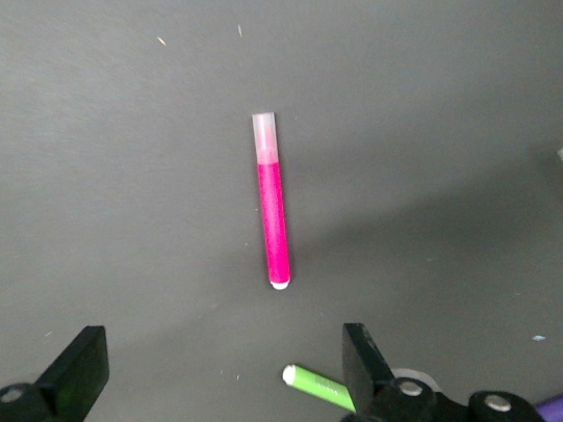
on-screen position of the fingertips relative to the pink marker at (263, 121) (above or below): Below
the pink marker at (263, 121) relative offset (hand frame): Right 1.8 centimetres; up 10.6 centimetres; forward 13.3 centimetres
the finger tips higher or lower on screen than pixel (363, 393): Higher
